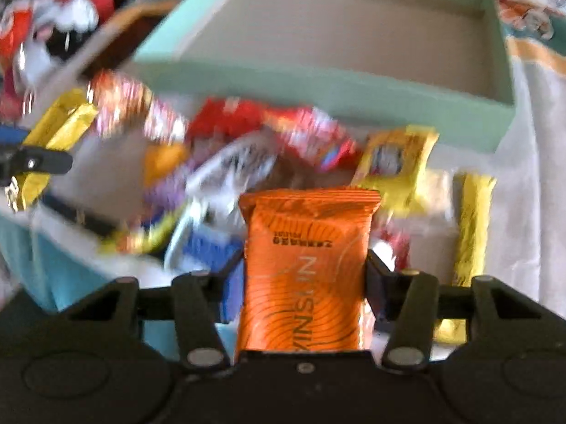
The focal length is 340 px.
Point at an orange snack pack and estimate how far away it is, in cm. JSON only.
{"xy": [308, 271], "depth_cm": 11.7}
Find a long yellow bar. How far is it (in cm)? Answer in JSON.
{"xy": [471, 225], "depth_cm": 23.0}
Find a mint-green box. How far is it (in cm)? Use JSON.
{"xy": [329, 101], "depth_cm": 29.5}
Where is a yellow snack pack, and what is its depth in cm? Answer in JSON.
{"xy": [56, 134], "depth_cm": 20.3}
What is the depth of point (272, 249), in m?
0.121
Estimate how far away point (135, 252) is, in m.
0.246
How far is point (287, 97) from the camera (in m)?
0.308
